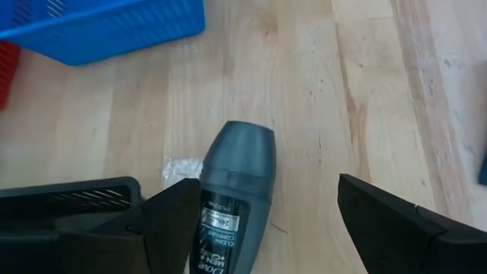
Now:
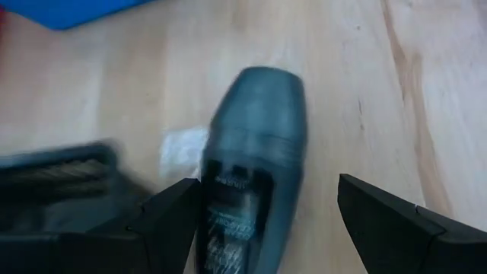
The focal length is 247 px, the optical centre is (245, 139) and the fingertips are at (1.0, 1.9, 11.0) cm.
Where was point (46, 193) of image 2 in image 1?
[69, 208]
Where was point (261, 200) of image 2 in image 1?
[240, 220]
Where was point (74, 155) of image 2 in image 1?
[104, 185]
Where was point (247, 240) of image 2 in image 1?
[230, 249]
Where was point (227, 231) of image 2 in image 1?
[217, 240]
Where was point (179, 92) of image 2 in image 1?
[178, 126]
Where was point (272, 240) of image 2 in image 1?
[247, 248]
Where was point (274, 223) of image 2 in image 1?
[249, 236]
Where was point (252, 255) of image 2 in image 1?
[232, 258]
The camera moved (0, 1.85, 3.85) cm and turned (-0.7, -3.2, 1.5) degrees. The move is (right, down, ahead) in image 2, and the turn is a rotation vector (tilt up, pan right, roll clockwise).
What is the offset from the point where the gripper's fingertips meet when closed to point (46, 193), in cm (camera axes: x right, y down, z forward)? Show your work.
Match in image 1: (69, 208)
Lens distortion: small
Without the rotation = (69, 208) rotated by (0.7, 3.2, -1.5) degrees = (91, 207)
Shift in x = 91 - 46 = 45 px
Pixels from centre = 91 - 245 = -154 px
Depth = (focal length * move right - pixels from centre * move ahead) / shift = (247 * 0 - (-154) * 3.85) / 45 = (0 - (-592.9)) / 45 = 592.9 / 45 = 13.2 cm
Right of the camera ~ -10.8 cm
Down from the camera ~ 2.9 cm
Offset = (right, down, depth) - fingertips = (-10.8, 2.9, 13.2) - (1.0, 1.9, 11.0) = (-11.8, 1.0, 2.2) cm
Between the fingers? no
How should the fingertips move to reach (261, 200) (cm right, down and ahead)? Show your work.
Match in image 1: (240, 220)
Lens distortion: small
Without the rotation = (240, 220) rotated by (0.7, 3.2, -1.5) degrees = (256, 217)
Shift in y = 217 - 200 = 17 px
Pixels from centre = 217 - 139 = 78 px
Depth = (focal length * move down - pixels from centre * move ahead) / shift = (247 * 1.85 - 78 * 3.85) / 17 = (456.95 - 300.3) / 17 = 156.65 / 17 = 9.2 cm
Right of the camera = (x - centre x) * depth / focal length = (261 - 245) * 9.2 / 247 = 0.6 cm
Down from the camera = (y - centre y) * depth / focal length = (200 - 139) * 9.2 / 247 = 2.3 cm
Offset = (right, down, depth) - fingertips = (0.6, 2.3, 9.2) - (1.0, 1.9, 11.0) = (-0.4, 0.4, -1.8) cm
Between the fingers? yes
